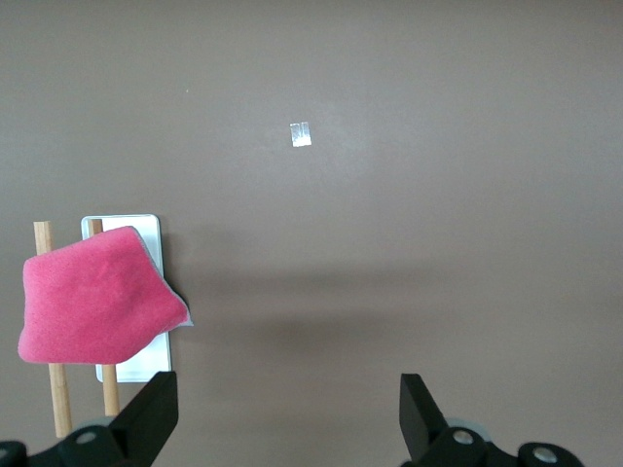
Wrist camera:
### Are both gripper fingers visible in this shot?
Yes, both are.

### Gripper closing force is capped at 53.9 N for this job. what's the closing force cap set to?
The closing force cap is 53.9 N.

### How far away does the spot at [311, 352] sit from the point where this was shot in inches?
Approx. 21 in.

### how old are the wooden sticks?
Can't tell from the photo.

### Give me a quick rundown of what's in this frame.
A pink cloth lies over two wooden sticks and a white rectangular item on a plain grey-brown surface, with a small shiny silver piece further off and black gripper fingers at the bottom edge.

